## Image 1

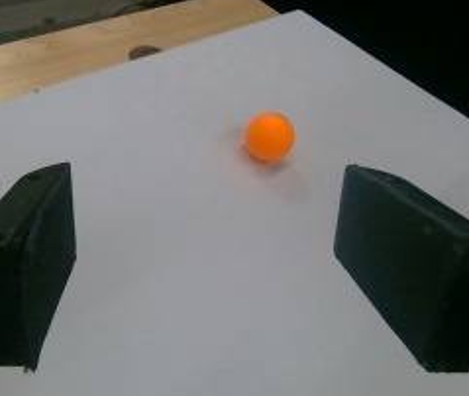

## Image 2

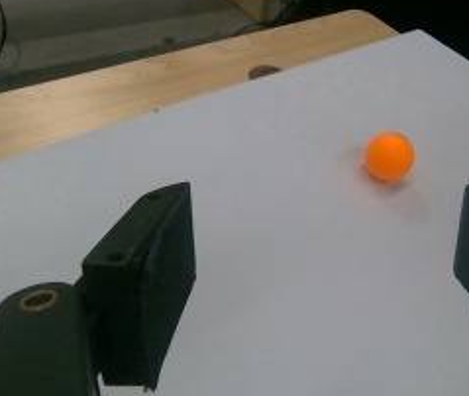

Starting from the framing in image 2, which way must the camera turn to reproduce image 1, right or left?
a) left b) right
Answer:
b) right
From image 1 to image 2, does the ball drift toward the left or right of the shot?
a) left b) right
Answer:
b) right
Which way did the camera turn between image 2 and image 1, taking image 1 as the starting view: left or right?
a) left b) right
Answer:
a) left
